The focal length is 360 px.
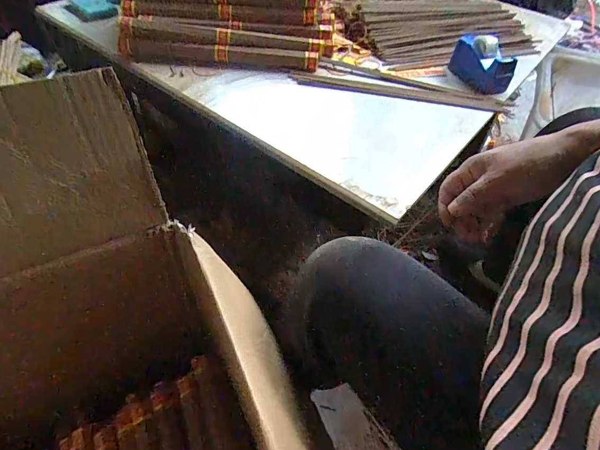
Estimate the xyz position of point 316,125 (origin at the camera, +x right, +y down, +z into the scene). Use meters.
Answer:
(0.028, -0.179, 0.645)

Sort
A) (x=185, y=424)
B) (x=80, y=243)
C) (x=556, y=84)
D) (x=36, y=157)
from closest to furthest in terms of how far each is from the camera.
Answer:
(x=36, y=157), (x=80, y=243), (x=185, y=424), (x=556, y=84)

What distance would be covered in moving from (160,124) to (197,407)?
36.4 centimetres

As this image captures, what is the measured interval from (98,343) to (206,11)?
0.519 meters

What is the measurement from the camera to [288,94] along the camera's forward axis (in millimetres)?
568

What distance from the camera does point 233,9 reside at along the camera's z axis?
0.578 meters

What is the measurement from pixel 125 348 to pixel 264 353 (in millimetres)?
229

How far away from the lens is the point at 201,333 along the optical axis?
0.490 m

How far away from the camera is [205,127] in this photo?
47.7cm

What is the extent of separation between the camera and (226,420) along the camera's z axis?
45.2 cm

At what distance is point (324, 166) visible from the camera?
2.466 ft

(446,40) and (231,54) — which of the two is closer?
(231,54)

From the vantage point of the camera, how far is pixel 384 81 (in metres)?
0.564

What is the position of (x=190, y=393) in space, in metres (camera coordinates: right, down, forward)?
(-0.140, 0.216, 0.462)

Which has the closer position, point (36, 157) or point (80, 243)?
point (36, 157)

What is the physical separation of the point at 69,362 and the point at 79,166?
27.0 cm

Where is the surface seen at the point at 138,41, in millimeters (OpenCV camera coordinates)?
(-250, -283, 550)

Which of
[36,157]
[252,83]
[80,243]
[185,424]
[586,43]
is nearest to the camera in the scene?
[36,157]

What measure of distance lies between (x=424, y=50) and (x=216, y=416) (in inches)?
26.18

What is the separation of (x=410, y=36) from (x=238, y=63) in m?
0.320

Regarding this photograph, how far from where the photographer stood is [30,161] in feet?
1.009

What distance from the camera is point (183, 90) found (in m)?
0.521

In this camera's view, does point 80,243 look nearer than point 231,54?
Yes
